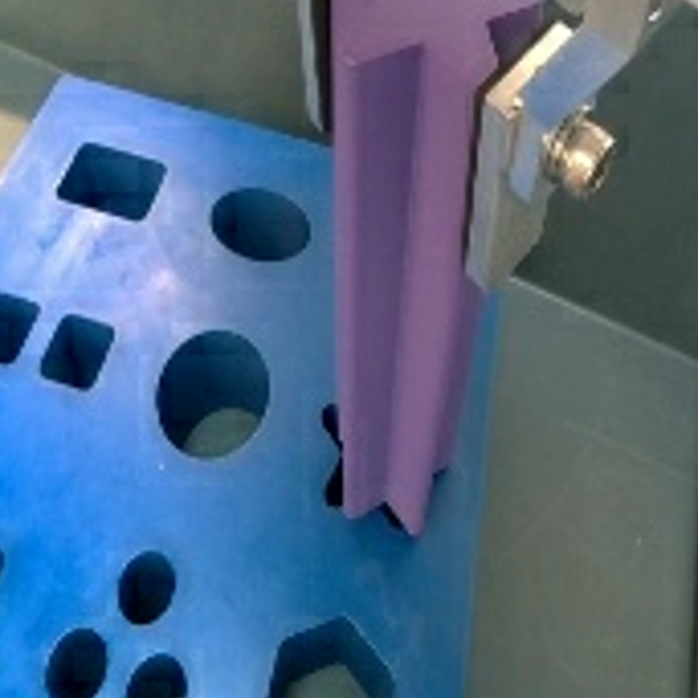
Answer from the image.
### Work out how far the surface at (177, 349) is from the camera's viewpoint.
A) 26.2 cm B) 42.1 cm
A

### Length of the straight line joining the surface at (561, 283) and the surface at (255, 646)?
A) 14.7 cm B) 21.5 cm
B

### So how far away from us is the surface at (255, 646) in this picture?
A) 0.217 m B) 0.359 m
A

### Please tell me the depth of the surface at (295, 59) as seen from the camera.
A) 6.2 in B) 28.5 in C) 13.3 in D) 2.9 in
C

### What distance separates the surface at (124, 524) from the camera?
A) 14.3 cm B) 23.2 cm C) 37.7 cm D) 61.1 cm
B

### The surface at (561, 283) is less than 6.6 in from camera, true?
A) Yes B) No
B

